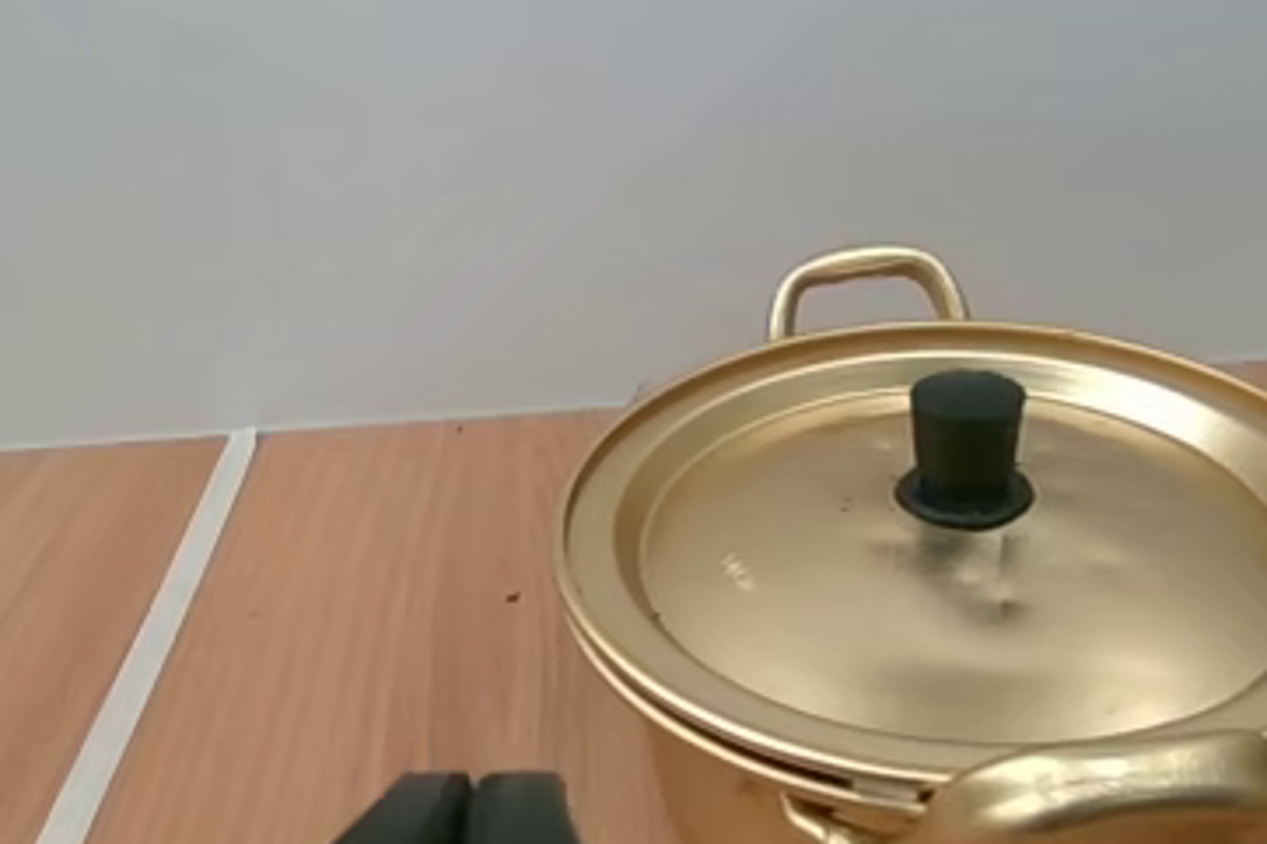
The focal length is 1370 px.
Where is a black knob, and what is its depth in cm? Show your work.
Position in the image: (960, 446)
Edge pixels: (966, 369), (966, 530)
Span in the image = 530 − 369 = 161 px
True span ≈ 3.2 cm
Depth = focal length × true span / span in the image = 1370 × 3.2 / 161 = 27.2 cm
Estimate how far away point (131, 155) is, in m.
0.45
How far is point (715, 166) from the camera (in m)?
0.45
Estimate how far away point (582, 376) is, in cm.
49.2
